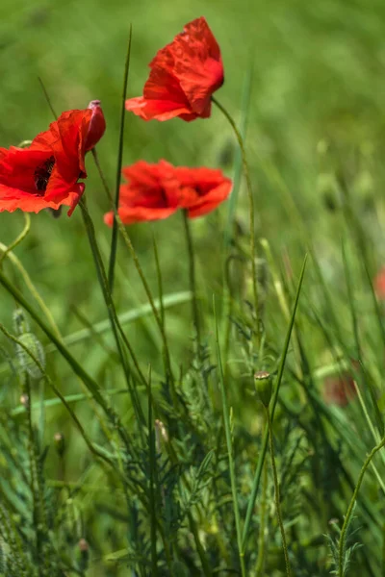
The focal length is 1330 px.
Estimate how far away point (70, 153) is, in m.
0.61
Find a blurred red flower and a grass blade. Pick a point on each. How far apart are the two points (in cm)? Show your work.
Blurred red flower: at (168, 191), depth ≈ 72.1 cm
Grass blade: at (273, 408), depth ≈ 61.2 cm
Offset across the image ≈ 11.8 cm
Depth offset = 72.1 - 61.2 = 10.9 cm
Distance = √(offset across the image² + depth offset²) = √(11.8² + 10.9²) = 16.1 cm
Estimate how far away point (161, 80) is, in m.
0.65
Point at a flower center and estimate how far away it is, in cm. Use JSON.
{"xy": [43, 174], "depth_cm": 64.2}
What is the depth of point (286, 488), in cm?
69.4
